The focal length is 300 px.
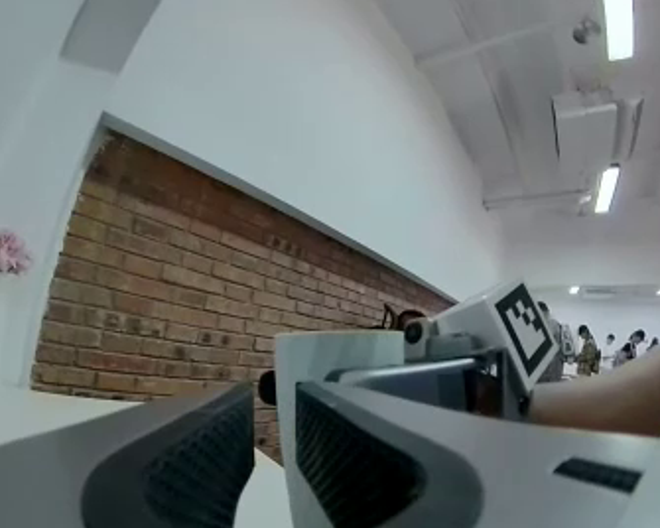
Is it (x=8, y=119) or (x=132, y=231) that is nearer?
(x=8, y=119)

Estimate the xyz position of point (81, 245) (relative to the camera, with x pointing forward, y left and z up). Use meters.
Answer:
(0.580, 0.609, 0.040)

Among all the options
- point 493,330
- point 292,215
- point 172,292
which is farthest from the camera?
point 292,215

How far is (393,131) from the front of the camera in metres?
1.553

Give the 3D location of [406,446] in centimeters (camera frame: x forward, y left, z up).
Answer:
(7.0, -2.1, -4.6)

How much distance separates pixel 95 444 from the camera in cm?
5.5

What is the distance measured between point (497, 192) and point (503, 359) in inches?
151.24

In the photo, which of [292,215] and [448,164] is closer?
[292,215]

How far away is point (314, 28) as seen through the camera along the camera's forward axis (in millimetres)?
1045

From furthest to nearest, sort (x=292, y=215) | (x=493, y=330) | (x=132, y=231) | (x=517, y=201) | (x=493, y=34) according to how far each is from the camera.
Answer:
1. (x=517, y=201)
2. (x=493, y=34)
3. (x=292, y=215)
4. (x=132, y=231)
5. (x=493, y=330)

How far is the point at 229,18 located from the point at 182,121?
0.421 metres

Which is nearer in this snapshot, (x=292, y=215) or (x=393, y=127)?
(x=292, y=215)

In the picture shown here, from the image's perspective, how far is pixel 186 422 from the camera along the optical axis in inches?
2.97

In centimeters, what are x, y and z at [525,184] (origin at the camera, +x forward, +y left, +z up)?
(327.0, -234.7, 90.6)

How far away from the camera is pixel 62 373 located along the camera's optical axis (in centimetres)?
54.3

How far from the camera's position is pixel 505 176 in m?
3.161

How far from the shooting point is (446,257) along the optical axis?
2212mm

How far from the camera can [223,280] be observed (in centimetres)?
90.6

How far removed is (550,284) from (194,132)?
4779mm

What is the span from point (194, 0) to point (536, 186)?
4.008m

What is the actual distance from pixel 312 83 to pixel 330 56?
0.231m

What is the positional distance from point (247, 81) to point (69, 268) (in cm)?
74.8

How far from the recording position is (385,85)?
4.936 feet
